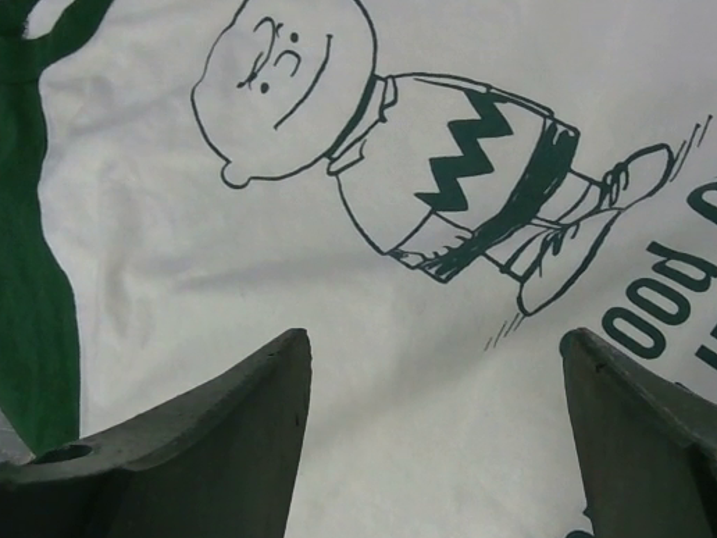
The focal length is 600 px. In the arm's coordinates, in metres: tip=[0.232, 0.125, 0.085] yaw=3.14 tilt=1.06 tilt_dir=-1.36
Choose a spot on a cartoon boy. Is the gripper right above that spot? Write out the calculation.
Cartoon boy: pixel (443, 152)
Spot straight below the gripper: (515, 343)
Error right in the picture ≈ -0.026 m
Error up in the picture ≈ 0.075 m
Picture right, in the arm's axes = (cos(yaw), sin(yaw)) = (cos(3.14), sin(3.14)) = (-1.000, 0.002)
Picture up, in the arm's axes = (-sin(yaw), cos(yaw)) = (-0.002, -1.000)
Move = error right × picture right + error up × picture up = -0.026 × (-1.000, 0.002) + 0.075 × (-0.002, -1.000) = (0.026, -0.075) m
Target = tip + move = (0.232, 0.125) + (0.026, -0.075) = (0.258, 0.050) m
Distance to move = √(0.026² + (-0.075)²) = 0.079 m
Lined up (within 0.02 m)? 0.079 ≥ 0.02, so no
